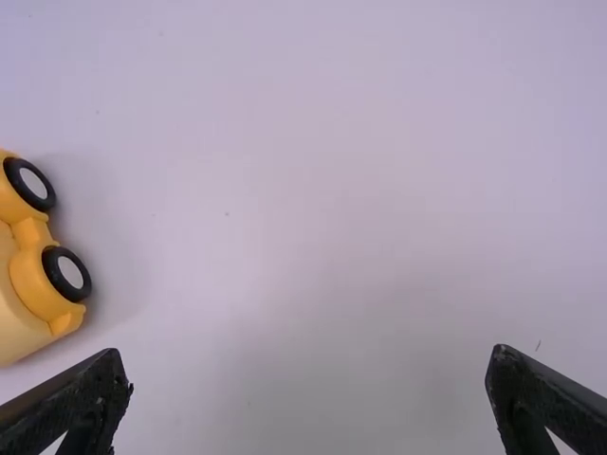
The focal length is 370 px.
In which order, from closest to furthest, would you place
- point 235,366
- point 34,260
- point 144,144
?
point 34,260 → point 235,366 → point 144,144

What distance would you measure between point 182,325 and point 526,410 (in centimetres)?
14.2

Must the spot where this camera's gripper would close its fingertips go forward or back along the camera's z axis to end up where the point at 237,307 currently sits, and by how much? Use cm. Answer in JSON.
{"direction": "forward", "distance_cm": 8.1}

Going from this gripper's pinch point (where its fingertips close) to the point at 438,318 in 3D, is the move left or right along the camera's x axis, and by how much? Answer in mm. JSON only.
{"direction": "right", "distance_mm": 63}

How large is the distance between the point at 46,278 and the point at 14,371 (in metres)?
0.06

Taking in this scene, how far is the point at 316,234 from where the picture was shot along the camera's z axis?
184 mm

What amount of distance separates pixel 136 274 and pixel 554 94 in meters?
0.24

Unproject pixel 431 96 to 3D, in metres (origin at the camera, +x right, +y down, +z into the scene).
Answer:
(0.068, -0.073, 0.200)

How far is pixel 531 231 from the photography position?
0.606ft

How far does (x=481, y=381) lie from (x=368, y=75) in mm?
165

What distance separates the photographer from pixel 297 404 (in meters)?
0.17

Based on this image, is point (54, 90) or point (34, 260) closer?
point (34, 260)

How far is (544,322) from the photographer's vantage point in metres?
0.17

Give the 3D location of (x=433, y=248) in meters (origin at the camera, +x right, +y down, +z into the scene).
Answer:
(0.063, 0.008, 0.183)

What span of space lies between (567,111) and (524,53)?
4.0cm

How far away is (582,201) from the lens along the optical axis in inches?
7.41

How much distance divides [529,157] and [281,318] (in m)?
0.15

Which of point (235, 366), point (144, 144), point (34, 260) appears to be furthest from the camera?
point (144, 144)

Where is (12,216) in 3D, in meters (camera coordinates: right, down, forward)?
(-0.126, -0.007, 0.159)

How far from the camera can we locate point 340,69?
203mm

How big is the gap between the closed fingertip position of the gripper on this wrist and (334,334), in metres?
0.08

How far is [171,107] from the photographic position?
19.8 centimetres

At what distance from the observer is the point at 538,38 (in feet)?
0.68

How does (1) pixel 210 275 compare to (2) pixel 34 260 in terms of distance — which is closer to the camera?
(2) pixel 34 260

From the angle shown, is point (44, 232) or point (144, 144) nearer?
point (44, 232)

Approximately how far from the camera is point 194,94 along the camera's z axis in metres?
0.20

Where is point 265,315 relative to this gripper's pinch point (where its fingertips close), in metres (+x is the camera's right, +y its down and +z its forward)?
(-0.019, 0.004, 0.081)
